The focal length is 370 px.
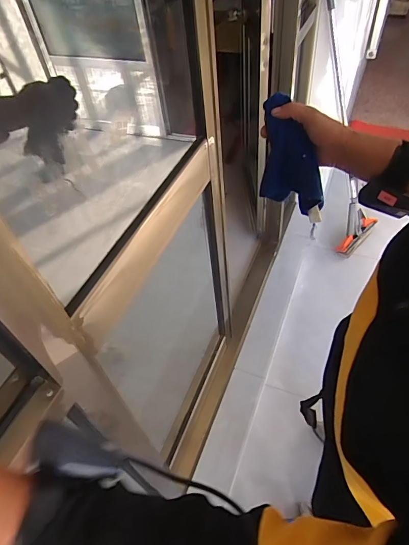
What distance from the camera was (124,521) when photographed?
270 mm

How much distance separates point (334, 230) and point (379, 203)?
1.426 m

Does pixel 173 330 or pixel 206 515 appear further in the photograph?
pixel 173 330

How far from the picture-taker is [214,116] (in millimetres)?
810

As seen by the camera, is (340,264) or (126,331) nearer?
(126,331)

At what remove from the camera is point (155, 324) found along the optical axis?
61.50 inches

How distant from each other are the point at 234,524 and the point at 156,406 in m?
1.216

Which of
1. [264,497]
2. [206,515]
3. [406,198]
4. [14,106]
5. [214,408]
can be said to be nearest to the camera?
[206,515]

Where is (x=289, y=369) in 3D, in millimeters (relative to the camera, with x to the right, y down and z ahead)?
(351, 397, 1502)

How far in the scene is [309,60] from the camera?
60.22 inches

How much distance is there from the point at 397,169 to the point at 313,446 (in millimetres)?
1127

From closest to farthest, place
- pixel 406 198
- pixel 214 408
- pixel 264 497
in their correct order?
1. pixel 406 198
2. pixel 264 497
3. pixel 214 408

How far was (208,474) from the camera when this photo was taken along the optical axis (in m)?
1.225

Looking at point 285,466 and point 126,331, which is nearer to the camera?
point 285,466

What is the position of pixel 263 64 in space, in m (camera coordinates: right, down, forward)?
(0.213, -0.746, 1.309)

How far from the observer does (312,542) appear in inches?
8.87

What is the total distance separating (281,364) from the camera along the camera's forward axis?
59.71 inches

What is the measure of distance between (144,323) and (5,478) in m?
1.295

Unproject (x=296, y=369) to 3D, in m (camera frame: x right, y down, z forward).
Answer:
(0.375, 0.396, 1.499)

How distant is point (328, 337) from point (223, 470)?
0.712 meters

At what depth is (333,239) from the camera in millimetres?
1867

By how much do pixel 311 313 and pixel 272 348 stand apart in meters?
0.285

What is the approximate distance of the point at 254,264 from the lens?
1789mm
